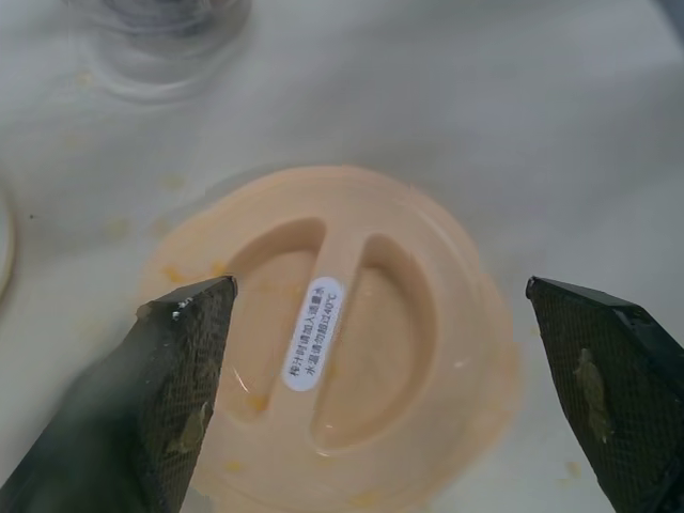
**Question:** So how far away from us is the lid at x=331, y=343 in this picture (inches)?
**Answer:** ~5.8 inches

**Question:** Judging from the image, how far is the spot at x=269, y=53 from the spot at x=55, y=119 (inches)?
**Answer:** ~4.6 inches

